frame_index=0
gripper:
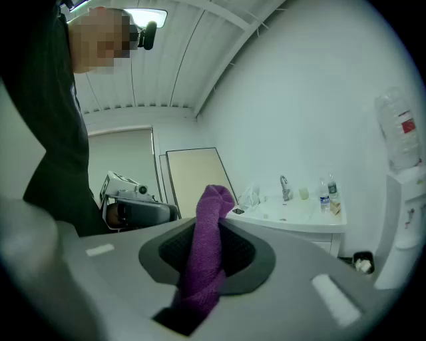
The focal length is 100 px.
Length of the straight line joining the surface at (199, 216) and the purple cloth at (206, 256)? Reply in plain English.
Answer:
roughly 0.04 m
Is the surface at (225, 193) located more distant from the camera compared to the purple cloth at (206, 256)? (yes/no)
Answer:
yes
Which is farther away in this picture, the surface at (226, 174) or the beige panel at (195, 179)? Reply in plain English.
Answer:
The surface at (226, 174) is the farther one.
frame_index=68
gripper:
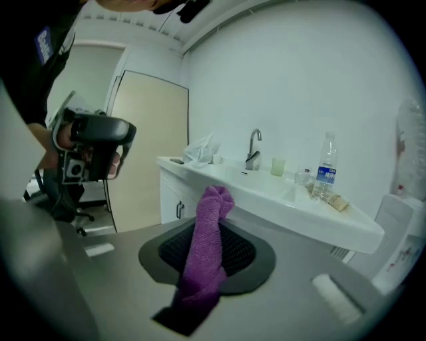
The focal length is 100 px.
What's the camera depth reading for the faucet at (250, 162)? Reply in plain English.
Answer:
The depth is 0.60 m.
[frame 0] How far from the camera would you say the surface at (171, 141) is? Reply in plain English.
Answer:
The depth is 1.92 m.
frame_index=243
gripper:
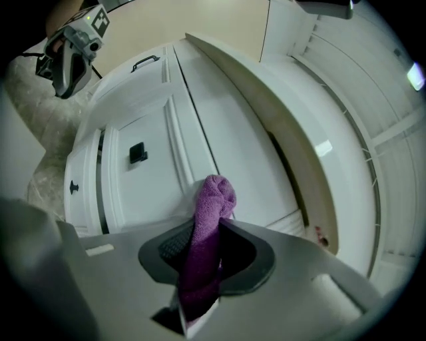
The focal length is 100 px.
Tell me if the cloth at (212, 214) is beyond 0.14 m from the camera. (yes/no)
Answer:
no
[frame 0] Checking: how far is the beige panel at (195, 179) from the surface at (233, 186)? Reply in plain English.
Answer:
Straight line: 0.64 m.
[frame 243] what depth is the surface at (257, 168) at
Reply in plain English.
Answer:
Somewhere near 0.13 m.
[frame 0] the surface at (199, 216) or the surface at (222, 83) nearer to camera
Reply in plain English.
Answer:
the surface at (199, 216)
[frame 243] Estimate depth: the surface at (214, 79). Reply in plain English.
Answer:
Somewhere near 0.18 m.
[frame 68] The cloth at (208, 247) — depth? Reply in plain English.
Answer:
0.07 m from the camera.
